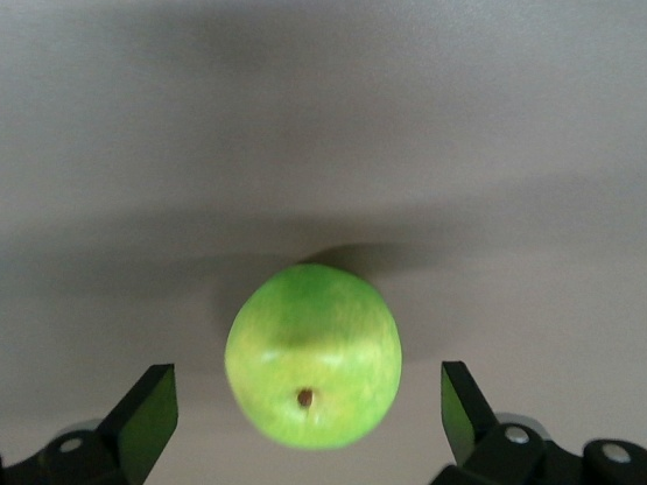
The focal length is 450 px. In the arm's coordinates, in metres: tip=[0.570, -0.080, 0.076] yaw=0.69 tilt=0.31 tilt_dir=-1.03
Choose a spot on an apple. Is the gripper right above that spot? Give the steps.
Apple: at (314, 353)
Where the gripper would land: (313, 330)
Offset right in the picture ≈ 0.000 m
Offset up in the picture ≈ -0.008 m
Picture right, in the arm's axes = (cos(yaw), sin(yaw)) = (cos(0.69), sin(0.69)) = (0.771, 0.637)
Picture up, in the arm's axes = (-sin(yaw), cos(yaw)) = (-0.637, 0.771)
Move = offset right · picture right + offset up · picture up = 0.000 · (0.771, 0.637) + (-0.008) · (-0.637, 0.771) = (0.005, -0.006) m
New position = tip + move = (0.570, -0.080) + (0.005, -0.006) = (0.575, -0.086) m
Length of the move = √(0.005² + (-0.006)²) = 0.008 m
Lined up (within 0.02 m)? 0.008 < 0.02, so yes
